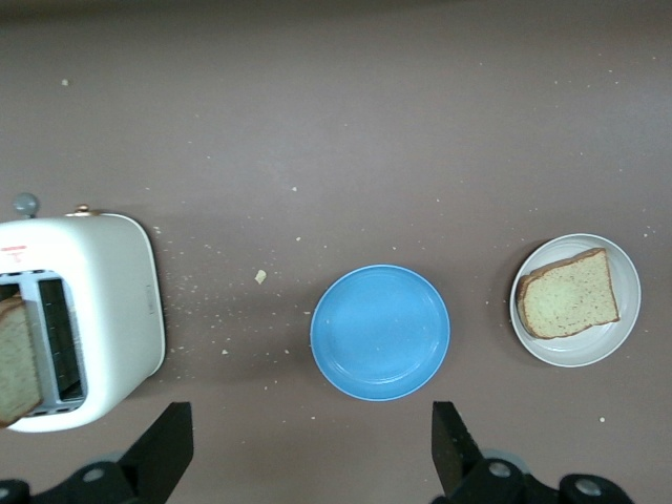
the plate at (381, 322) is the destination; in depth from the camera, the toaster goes farther
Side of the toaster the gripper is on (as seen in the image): right
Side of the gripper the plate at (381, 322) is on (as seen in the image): right
